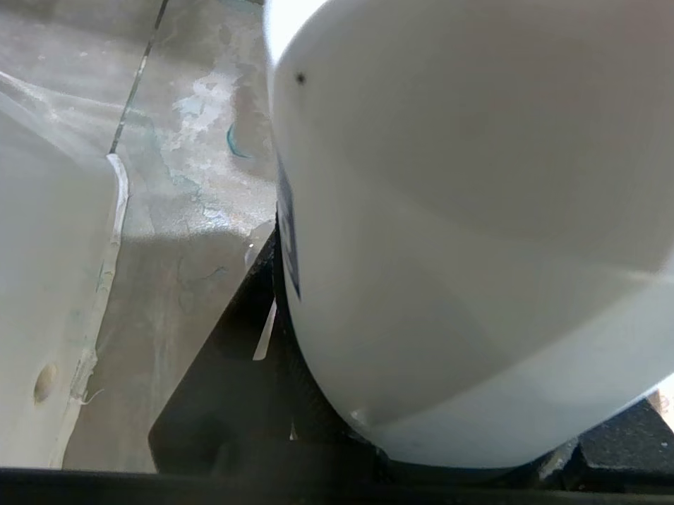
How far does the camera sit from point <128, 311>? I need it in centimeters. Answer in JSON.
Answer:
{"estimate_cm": 27.5}
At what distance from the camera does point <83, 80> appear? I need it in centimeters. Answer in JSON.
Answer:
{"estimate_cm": 31.5}
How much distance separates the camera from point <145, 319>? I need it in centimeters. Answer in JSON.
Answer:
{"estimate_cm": 27.5}
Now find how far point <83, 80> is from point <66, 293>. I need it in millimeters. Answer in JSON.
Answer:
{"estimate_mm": 160}
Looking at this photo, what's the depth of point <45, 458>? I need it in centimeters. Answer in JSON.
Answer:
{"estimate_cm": 23.0}
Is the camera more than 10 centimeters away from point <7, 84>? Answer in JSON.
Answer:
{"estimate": true}
